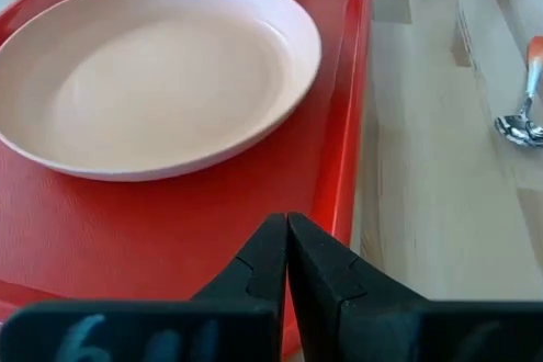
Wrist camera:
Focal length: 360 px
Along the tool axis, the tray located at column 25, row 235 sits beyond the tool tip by 8.6 cm.
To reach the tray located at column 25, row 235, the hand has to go left.
